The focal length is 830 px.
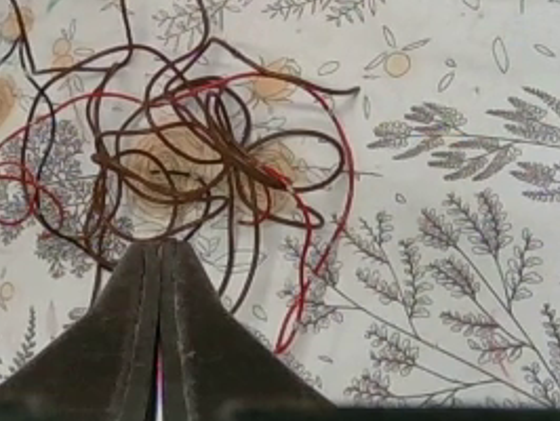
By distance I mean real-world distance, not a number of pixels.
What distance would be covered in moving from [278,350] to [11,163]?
147 mm

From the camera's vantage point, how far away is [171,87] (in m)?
0.336

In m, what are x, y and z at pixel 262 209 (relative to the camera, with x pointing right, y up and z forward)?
(-0.007, 0.001, 0.309)

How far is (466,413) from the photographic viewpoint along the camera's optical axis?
0.118ft

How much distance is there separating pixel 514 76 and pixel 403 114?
1.51 inches

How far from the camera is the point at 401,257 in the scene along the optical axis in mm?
287

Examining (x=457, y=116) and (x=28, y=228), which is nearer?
(x=457, y=116)

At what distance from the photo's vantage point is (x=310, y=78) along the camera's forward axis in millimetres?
312

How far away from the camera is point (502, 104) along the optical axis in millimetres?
284

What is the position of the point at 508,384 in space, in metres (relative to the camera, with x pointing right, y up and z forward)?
(0.069, -0.053, 0.267)

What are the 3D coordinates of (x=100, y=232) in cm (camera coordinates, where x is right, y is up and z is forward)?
(-7.4, -0.9, 33.5)

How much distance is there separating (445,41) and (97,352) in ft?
0.754

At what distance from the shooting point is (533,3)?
11.25 inches

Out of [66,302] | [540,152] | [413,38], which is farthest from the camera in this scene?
[66,302]

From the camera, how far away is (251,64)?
0.314 meters

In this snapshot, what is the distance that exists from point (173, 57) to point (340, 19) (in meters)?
0.072

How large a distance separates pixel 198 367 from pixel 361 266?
0.205 metres

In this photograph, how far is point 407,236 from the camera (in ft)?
0.944

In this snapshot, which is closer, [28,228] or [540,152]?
[540,152]

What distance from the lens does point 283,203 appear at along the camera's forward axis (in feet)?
1.009

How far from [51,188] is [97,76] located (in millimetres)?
53

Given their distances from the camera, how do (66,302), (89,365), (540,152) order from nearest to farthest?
(89,365), (540,152), (66,302)

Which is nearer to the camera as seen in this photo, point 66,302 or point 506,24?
point 506,24
